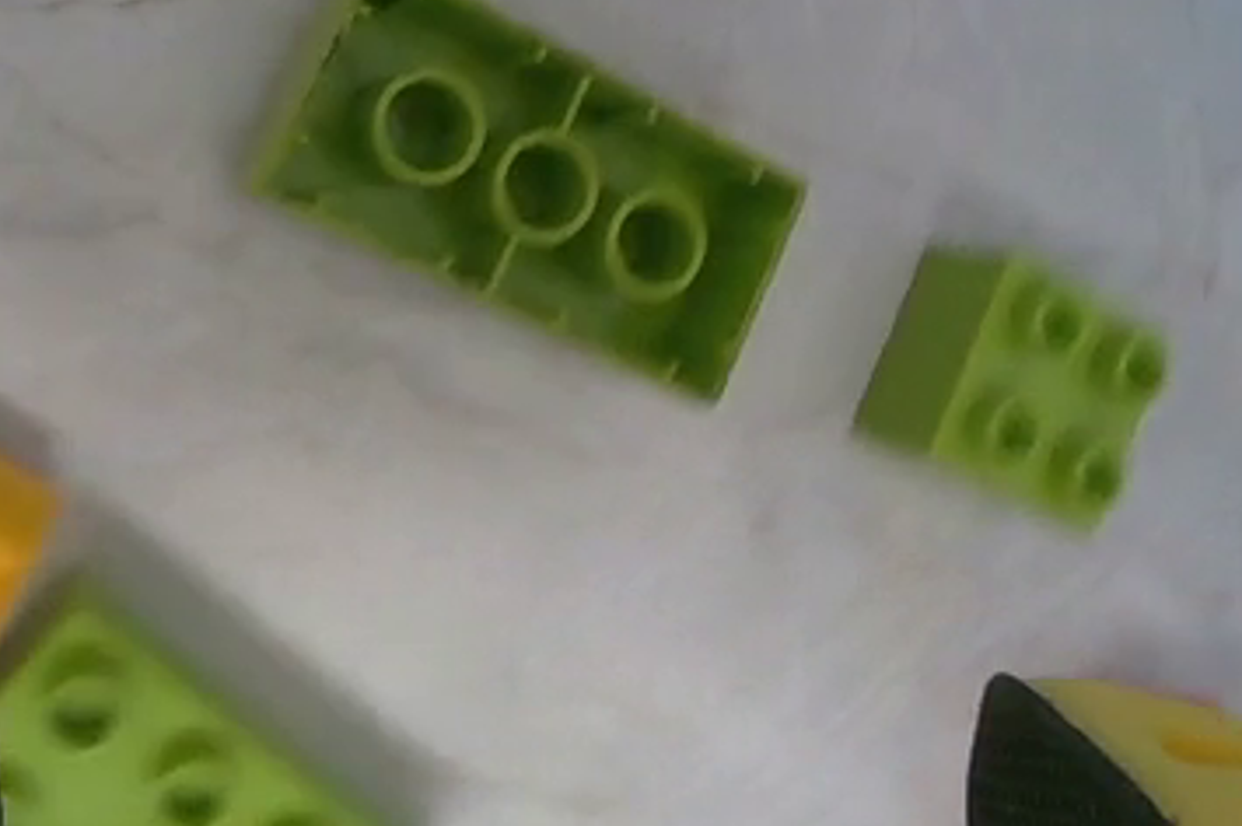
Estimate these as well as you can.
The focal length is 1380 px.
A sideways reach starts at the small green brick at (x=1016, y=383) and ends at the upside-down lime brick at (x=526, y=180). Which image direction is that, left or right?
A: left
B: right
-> A
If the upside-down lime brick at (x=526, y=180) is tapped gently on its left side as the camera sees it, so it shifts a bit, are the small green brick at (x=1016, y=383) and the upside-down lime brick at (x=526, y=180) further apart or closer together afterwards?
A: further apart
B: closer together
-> B
